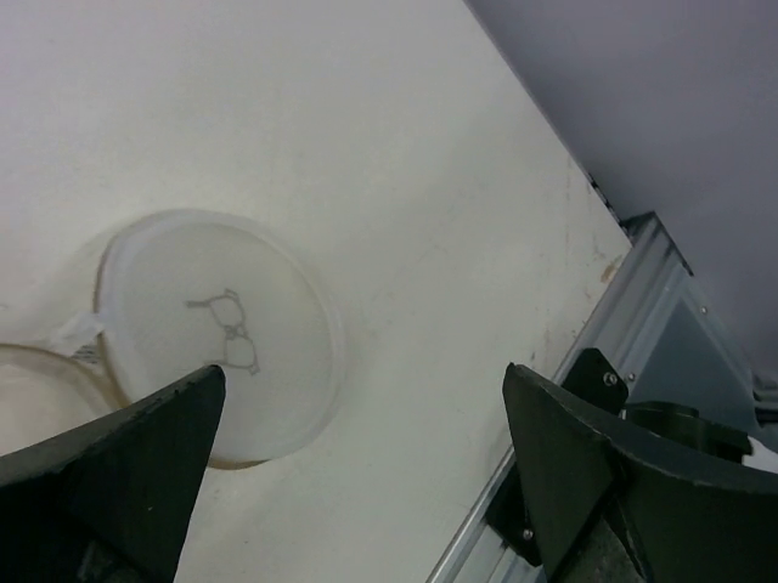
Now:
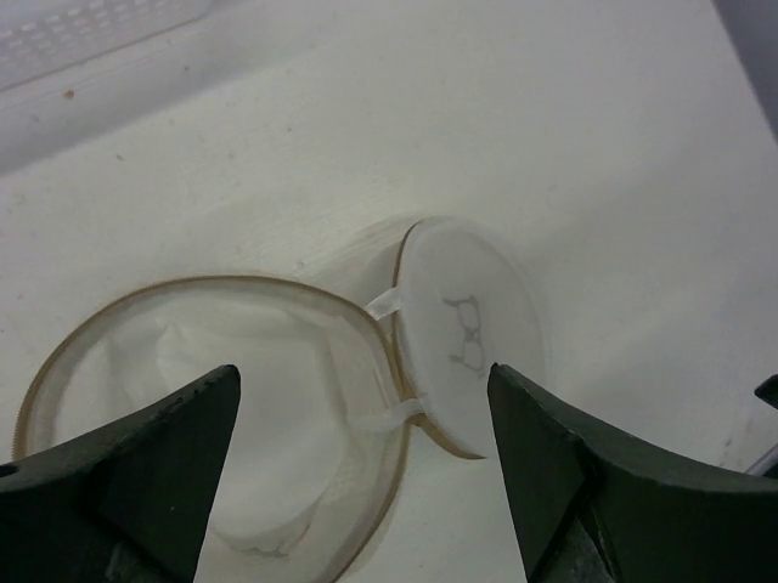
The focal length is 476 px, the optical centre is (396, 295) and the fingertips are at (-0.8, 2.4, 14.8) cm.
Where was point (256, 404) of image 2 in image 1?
out of view
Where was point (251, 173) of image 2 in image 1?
out of view
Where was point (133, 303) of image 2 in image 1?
out of view
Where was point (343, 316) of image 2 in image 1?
[13, 363]
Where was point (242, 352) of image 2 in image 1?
out of view
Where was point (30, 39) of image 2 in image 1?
out of view
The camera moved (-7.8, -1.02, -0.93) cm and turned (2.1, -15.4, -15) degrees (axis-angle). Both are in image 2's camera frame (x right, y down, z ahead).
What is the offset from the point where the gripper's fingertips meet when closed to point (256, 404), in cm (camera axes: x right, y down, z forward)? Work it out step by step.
In image 1: out of view, so can't triangulate
Depth ~ 22.1 cm
Right of the camera = (x - centre x) * depth / focal length = (256 - 396) * 22.1 / 476 = -6.5 cm
Down from the camera = (y - centre y) * depth / focal length = (404 - 295) * 22.1 / 476 = 5.1 cm
Offset = (right, down, depth) - fingertips = (-6.5, 5.1, 22.1) - (-0.8, 2.4, 14.8) = (-5.7, 2.7, 7.3) cm
If I closed now, would that point be between the fingertips? no
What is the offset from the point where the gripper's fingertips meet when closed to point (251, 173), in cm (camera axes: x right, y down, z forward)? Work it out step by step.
In image 1: out of view, so can't triangulate
Depth ~ 31.2 cm
Right of the camera = (x - centre x) * depth / focal length = (251 - 396) * 31.2 / 476 = -9.5 cm
Down from the camera = (y - centre y) * depth / focal length = (173 - 295) * 31.2 / 476 = -8.0 cm
Offset = (right, down, depth) - fingertips = (-9.5, -8.0, 31.2) - (-0.8, 2.4, 14.8) = (-8.7, -10.4, 16.4) cm
If I closed now, would that point be between the fingertips? no
